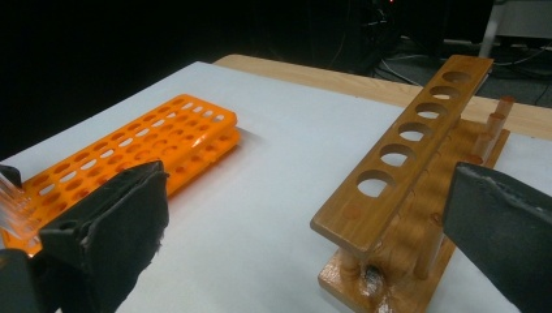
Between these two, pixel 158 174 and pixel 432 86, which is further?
pixel 432 86

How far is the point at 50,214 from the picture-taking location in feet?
0.858

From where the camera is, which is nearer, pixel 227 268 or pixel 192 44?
pixel 227 268

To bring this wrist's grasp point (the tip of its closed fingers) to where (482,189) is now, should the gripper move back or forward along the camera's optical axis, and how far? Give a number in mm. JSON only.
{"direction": "back", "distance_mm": 41}

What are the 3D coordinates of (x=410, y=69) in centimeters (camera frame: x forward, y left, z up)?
(169.2, -81.3, 51.7)

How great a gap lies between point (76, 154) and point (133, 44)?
883 millimetres

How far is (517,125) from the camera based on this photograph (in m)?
0.335

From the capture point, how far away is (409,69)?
66.77 inches

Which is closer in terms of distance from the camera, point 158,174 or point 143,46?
point 158,174

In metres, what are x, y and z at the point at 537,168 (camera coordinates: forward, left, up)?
(0.259, -0.241, -0.012)

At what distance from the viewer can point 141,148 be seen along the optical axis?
31.6 centimetres

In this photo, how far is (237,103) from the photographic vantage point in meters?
0.458

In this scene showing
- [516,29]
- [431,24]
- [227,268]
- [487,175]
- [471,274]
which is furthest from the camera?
[431,24]

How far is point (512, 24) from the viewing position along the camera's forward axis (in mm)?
1265

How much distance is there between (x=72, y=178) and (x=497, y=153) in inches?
16.81

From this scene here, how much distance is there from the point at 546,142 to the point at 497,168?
66mm

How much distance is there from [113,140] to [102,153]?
2.6cm

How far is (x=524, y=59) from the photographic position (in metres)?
1.505

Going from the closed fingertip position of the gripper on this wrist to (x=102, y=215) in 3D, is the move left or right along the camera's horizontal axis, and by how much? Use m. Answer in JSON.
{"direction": "left", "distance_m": 0.044}

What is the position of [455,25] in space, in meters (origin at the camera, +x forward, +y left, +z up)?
(1.751, -1.120, 0.813)

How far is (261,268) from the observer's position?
0.234 metres

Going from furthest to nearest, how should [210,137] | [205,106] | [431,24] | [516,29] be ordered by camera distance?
1. [431,24]
2. [516,29]
3. [205,106]
4. [210,137]

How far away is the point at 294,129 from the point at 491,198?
310 mm

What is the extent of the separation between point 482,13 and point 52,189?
2.175 m

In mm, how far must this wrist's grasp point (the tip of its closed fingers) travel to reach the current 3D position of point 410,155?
110

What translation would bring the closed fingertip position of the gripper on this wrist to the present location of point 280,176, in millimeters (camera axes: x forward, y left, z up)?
(201, 3, -16)

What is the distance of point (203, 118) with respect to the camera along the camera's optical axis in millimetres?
345
